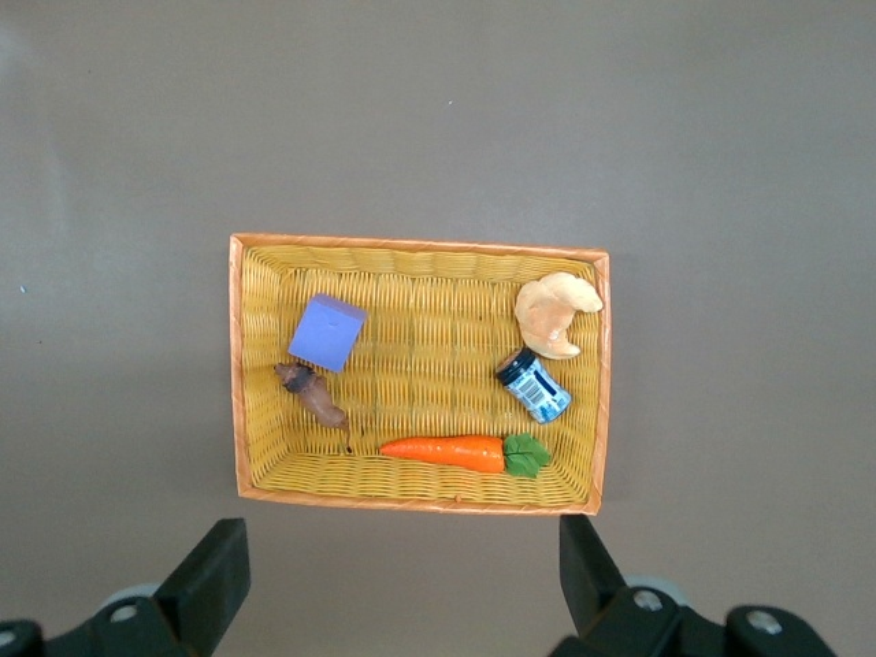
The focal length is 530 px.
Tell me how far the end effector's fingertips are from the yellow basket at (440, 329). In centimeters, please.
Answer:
44.1 cm
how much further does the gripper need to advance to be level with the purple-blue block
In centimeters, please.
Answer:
38.3 cm
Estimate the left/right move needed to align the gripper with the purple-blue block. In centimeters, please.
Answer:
left 9.9 cm
